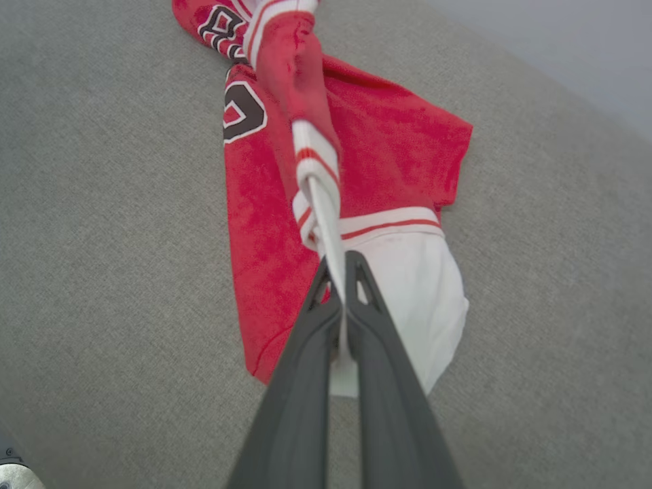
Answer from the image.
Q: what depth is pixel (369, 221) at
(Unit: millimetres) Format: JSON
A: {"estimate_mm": 176}
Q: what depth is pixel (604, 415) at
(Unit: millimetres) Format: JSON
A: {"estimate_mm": 189}
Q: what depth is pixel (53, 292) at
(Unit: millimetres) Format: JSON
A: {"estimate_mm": 207}
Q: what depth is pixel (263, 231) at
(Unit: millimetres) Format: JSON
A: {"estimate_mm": 206}
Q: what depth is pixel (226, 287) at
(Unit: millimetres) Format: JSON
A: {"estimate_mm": 205}
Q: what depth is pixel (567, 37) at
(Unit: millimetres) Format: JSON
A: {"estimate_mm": 405}
